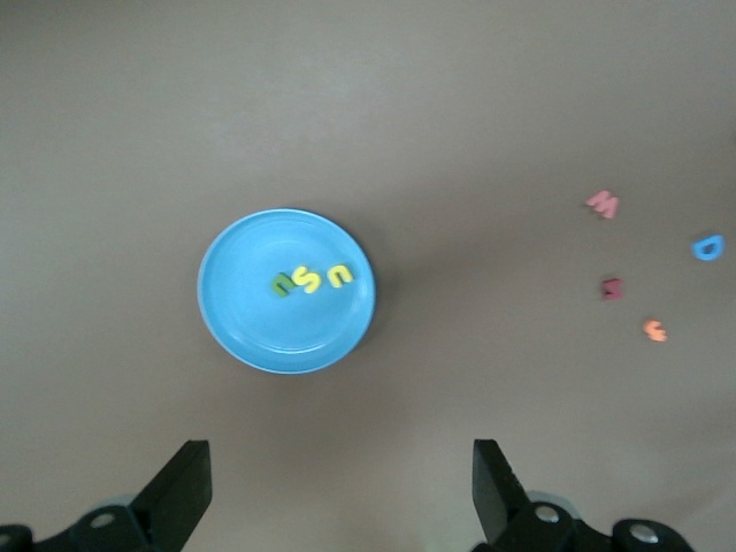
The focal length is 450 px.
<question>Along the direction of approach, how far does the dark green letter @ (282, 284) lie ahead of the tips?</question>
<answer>35.9 centimetres ahead.</answer>
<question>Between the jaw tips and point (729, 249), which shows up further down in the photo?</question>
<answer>The jaw tips are further down in the photo.</answer>
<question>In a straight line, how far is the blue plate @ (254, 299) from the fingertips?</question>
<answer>38.2 centimetres.</answer>
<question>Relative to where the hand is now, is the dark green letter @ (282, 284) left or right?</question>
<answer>From what I can see, left.</answer>
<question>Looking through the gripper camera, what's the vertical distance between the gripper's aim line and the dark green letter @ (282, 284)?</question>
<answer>Move 2.7 centimetres up.</answer>
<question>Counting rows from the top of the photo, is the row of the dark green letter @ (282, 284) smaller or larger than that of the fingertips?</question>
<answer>The row number is smaller for the dark green letter @ (282, 284).</answer>
